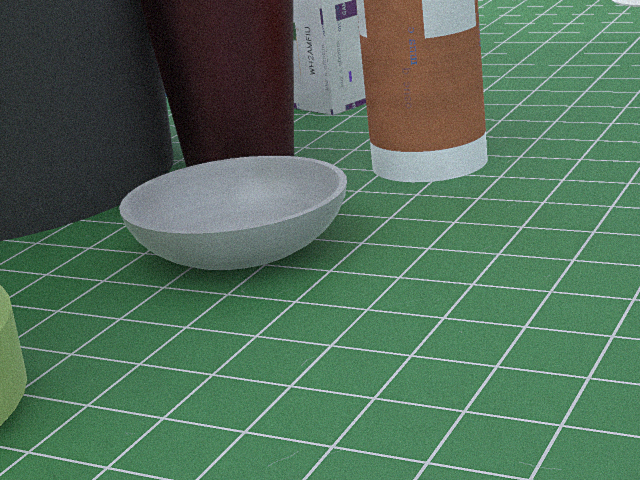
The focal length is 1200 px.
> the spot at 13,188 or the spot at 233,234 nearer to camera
The spot at 233,234, I think.
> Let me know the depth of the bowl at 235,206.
Depth: 53.7 cm.
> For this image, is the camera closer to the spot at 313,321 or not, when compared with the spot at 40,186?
yes
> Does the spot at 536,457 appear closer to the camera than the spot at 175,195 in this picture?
yes
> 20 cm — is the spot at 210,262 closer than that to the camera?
no
